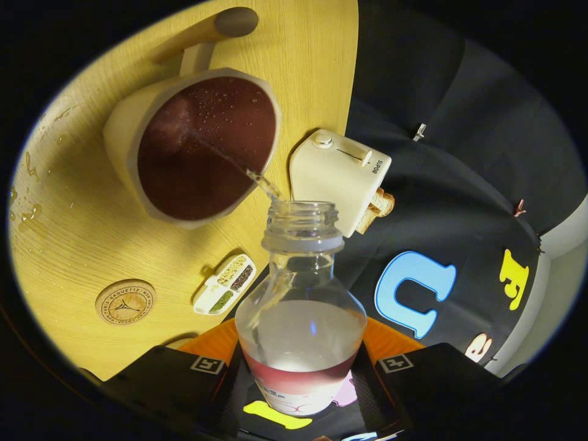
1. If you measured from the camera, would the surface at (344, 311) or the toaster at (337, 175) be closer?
surface at (344, 311)
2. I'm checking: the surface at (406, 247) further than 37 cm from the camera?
yes
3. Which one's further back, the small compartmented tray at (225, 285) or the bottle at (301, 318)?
small compartmented tray
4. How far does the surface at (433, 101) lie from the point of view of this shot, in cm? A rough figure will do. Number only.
56
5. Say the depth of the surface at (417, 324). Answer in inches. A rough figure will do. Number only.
20
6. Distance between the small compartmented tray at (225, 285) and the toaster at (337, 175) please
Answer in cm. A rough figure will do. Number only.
30
